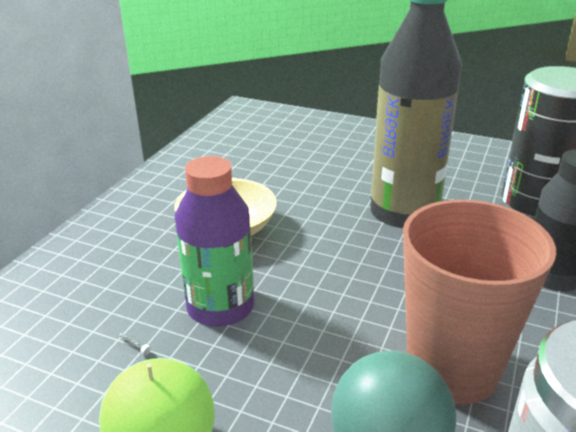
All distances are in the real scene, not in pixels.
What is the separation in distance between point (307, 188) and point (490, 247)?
24.7 centimetres

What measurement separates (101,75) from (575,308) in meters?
0.64

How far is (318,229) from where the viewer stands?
54.6 centimetres

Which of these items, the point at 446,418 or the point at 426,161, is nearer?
the point at 446,418

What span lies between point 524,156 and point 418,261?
25.2 centimetres

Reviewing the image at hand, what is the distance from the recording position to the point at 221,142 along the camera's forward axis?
69.4 centimetres

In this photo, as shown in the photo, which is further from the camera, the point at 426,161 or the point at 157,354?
the point at 426,161

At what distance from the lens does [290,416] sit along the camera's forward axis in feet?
1.24

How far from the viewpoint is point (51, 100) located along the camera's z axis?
2.445 feet

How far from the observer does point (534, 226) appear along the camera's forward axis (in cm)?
36.1

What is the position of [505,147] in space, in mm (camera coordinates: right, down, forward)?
(238, -75, 679)

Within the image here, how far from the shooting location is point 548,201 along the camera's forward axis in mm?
448

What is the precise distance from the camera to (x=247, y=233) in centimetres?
42.0

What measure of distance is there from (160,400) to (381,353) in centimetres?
11.9

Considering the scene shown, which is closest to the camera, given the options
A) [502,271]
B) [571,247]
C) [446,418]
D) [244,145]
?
[446,418]

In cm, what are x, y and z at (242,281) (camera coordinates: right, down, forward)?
(-3.2, 4.6, 43.2)

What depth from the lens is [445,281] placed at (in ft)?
1.07
